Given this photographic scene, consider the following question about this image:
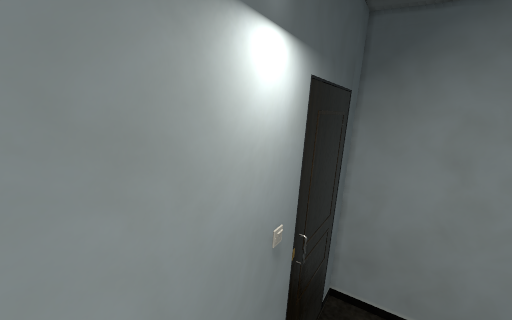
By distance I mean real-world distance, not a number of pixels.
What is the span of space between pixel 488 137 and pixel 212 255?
213.6 centimetres

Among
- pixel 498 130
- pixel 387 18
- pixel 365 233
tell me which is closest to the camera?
pixel 498 130

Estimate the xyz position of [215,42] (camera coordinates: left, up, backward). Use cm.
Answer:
(10.3, 29.7, -64.7)

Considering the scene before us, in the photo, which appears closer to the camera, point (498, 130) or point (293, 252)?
point (293, 252)

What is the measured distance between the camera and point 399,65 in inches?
80.83

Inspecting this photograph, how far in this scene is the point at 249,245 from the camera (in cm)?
98.6

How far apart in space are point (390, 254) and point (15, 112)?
8.690ft

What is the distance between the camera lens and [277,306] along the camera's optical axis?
137.7cm

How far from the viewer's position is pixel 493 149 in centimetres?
183.2

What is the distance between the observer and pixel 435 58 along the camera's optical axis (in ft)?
6.32

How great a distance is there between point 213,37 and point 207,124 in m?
0.22

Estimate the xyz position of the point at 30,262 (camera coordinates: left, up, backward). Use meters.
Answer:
(0.343, -0.156, -0.388)

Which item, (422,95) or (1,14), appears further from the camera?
(422,95)

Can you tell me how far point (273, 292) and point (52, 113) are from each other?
4.054 ft

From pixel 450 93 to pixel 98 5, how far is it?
7.504 ft

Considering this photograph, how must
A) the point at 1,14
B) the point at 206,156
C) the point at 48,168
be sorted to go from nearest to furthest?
the point at 1,14
the point at 48,168
the point at 206,156

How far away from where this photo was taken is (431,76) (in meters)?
1.96

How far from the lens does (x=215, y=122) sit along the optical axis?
0.70 metres

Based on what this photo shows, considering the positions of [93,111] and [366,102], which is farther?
[366,102]

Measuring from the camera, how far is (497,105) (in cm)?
178.6

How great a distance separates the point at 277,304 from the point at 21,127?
1.38 m

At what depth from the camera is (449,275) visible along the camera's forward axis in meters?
2.09

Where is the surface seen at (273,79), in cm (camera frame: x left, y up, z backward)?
(-6.4, 29.3, -93.1)
